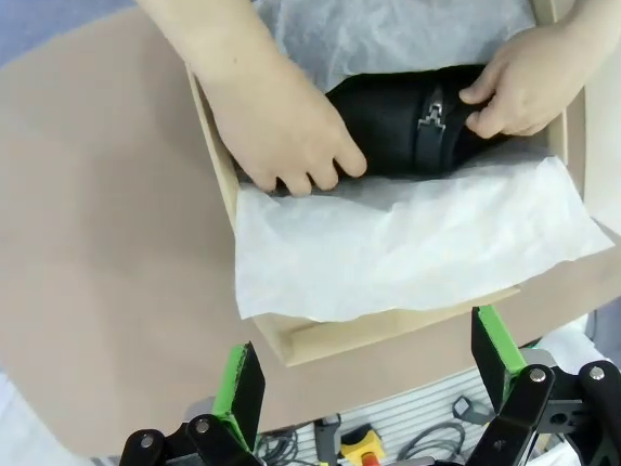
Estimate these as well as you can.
sensor-to-shoes at pixel (396,130) distance:
33.8cm
farther object (the spot at (369,229) | the spot at (137,391)):
the spot at (137,391)
the shoes at pixel (396,130) / the spot at (369,229) distance:
9.7cm
distance from camera to the spot at (107,428):
52.3cm
